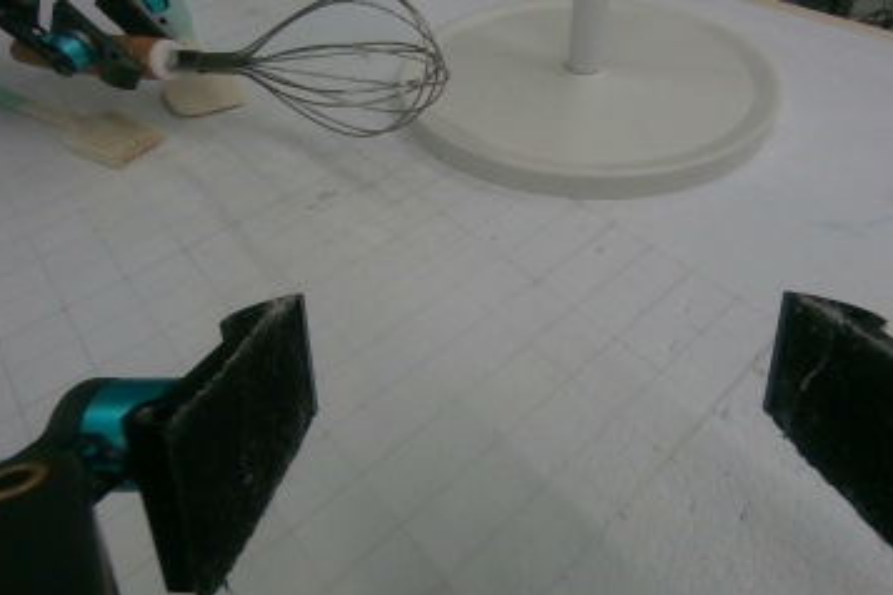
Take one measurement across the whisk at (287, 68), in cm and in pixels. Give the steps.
Actual span ≈ 14.9 cm
Opposite edges: (151, 68), (446, 68)
Apparent span = 446 - 151 = 295 px
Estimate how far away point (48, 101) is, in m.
0.323
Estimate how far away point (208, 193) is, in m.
0.257
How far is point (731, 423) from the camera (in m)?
0.169
